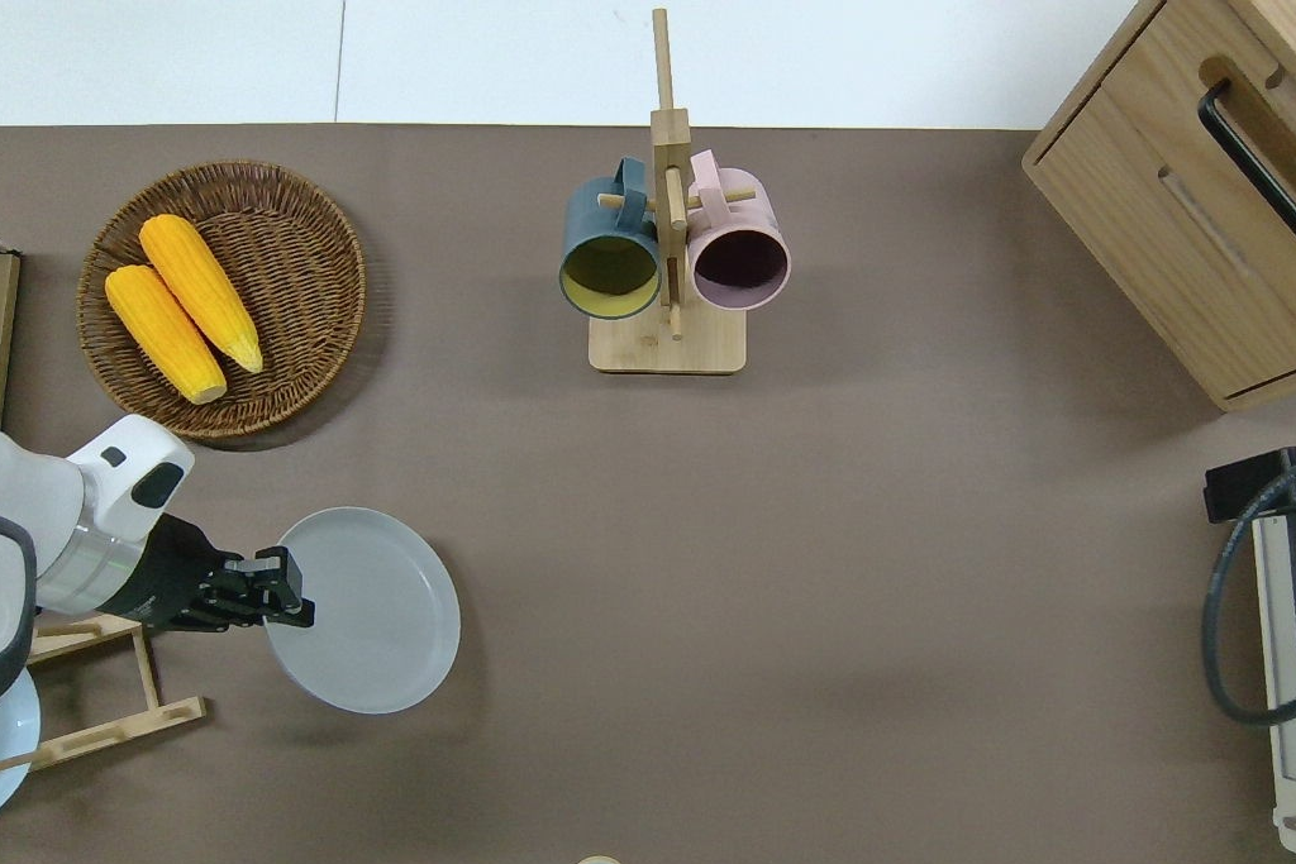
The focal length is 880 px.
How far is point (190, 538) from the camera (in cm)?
60.3
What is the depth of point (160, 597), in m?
0.58
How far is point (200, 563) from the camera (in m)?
0.60
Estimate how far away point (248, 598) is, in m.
0.67
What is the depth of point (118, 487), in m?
0.54
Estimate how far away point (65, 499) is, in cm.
51.6
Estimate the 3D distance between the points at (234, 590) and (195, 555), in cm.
4.8
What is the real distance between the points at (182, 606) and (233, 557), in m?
0.05
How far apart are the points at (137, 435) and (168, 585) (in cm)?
10.1
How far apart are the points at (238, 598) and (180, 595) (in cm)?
5.6
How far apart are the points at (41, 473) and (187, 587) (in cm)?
12.2
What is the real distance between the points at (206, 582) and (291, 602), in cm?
6.8
